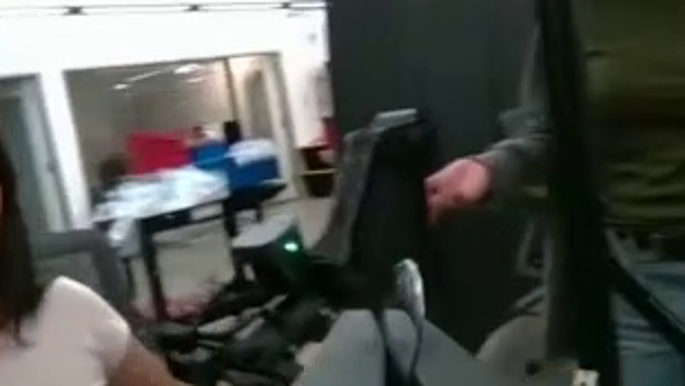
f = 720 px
How far away from the viewer does the spot at column 169, row 267 sit? [meters] Just the number.
Answer:
3.58
The spot at column 615, row 216 and the spot at column 289, row 5: which one is nearer to the camera?
Answer:
spot at column 615, row 216
Next, the distance between the spot at column 72, row 131 and the spot at column 615, row 216. [meters] Just the number.
Answer:
3.98
Which one is closer to the lens, the spot at column 672, row 300 or the spot at column 176, row 47, in this image?
Answer:
spot at column 672, row 300
Looking at this photo, what's the depth of the spot at column 89, row 16? [meters] Just the number.
Answer:
4.58
Work out how far the spot at column 72, row 131 is from the camera's viewpoint. [meters] Just the number.
Answer:
4.47
What's the 3D distance the spot at column 169, row 267 to the spot at column 176, row 47? [meters] Just the number.
Answer:
1.79
